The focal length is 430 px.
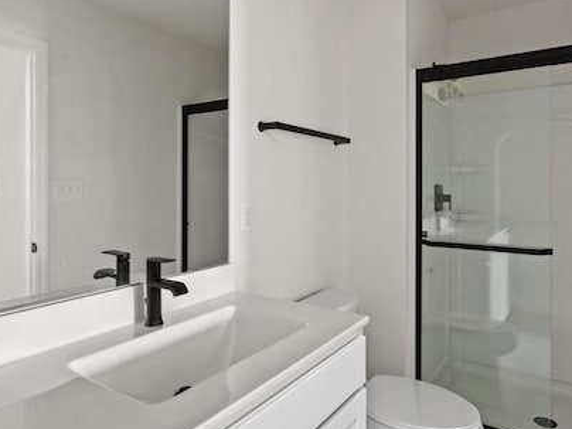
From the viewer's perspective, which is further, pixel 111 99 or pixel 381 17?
pixel 381 17

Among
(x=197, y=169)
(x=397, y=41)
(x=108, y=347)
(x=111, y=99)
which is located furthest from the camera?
(x=397, y=41)

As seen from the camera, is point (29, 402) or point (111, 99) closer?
point (29, 402)

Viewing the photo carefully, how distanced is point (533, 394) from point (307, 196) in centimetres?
148

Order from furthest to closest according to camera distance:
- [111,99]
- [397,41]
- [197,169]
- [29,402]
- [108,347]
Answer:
1. [397,41]
2. [197,169]
3. [111,99]
4. [108,347]
5. [29,402]

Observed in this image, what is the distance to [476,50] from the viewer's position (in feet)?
8.98

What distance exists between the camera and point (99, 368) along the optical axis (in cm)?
97

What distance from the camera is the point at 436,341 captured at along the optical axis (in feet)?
7.49

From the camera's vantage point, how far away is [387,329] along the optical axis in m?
2.19

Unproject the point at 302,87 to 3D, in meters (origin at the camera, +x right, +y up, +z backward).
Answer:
(0.08, 0.57, -1.88)

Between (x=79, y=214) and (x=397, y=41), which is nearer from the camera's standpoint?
(x=79, y=214)

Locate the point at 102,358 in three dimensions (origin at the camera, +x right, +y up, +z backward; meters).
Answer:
(-0.39, -0.31, -0.98)

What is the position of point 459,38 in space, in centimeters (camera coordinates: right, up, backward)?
(118, 119, -279)

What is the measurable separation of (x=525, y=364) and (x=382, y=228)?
3.25ft

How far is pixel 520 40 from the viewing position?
2.57 meters

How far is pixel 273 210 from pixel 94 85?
824mm

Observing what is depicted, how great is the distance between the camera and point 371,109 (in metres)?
2.19

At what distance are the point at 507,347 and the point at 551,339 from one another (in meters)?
0.28

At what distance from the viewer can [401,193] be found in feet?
6.92

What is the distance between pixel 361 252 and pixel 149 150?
51.5 inches

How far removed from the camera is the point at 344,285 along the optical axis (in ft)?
7.51

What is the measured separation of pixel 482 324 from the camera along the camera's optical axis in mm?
2278

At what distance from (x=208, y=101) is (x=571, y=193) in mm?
2085
